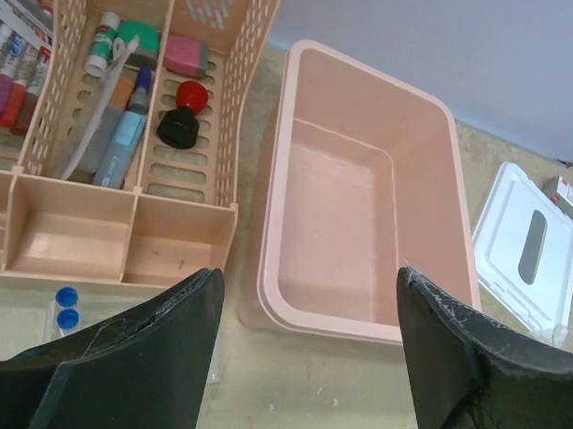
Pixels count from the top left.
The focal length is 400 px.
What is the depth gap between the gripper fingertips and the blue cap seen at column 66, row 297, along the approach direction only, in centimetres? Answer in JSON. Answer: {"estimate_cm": 5.8}
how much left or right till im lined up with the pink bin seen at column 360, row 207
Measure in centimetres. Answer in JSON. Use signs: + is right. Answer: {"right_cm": 4.9}
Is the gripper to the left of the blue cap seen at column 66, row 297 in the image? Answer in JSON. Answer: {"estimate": false}
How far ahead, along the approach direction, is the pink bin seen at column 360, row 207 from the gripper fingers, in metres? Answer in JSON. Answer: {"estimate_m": 0.284}
